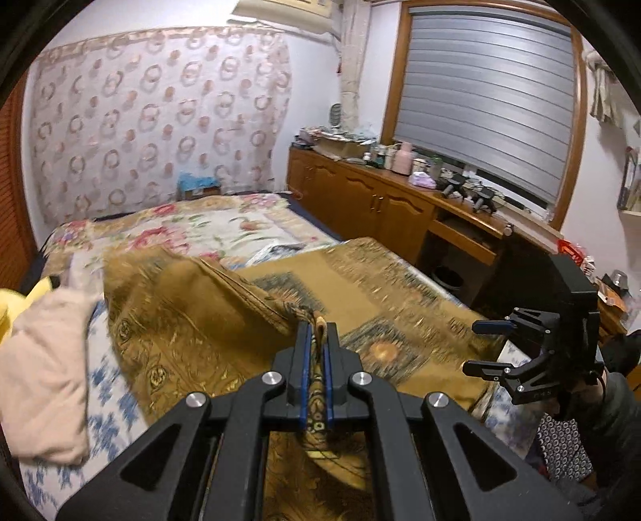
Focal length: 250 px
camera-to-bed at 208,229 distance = 105 centimeters
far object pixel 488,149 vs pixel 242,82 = Pixel 242,82
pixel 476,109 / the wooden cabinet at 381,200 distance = 99 centimeters
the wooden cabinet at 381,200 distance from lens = 146 centimeters
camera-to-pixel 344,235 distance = 184 centimeters
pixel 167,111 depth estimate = 132 centimeters
